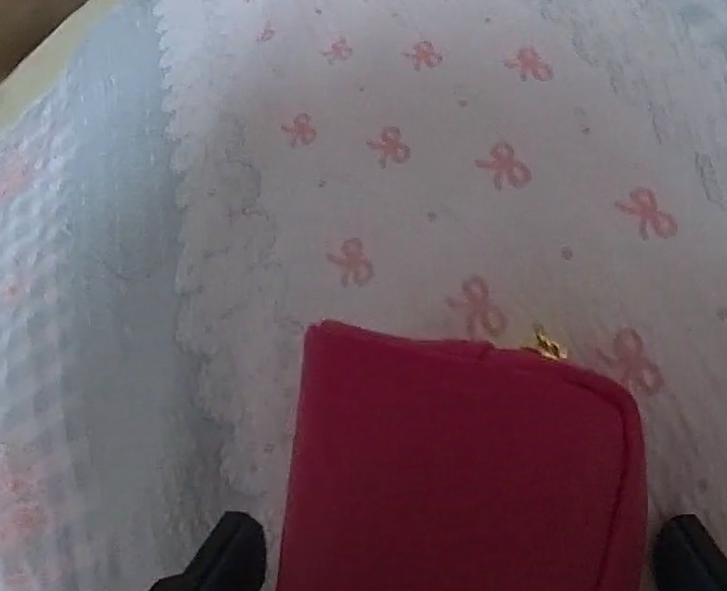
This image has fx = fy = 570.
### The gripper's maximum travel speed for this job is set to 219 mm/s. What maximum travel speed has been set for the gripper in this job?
219 mm/s.

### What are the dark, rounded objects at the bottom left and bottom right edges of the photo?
They appear to be the fingers of the gripper.

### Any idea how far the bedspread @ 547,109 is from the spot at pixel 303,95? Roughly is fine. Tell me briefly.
~3 inches

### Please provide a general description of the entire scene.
The photo shows a dark pink fabric item with a piece of gold-coloured metal at its top edge, positioned between two dark gripper fingers. Beneath it lies a pale fabric printed with small pink bows and bordered by a scalloped, lace-like pattern. A checked pattern with pinkish marks is visible along the left side.

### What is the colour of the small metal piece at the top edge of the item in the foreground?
The small metal piece is gold.

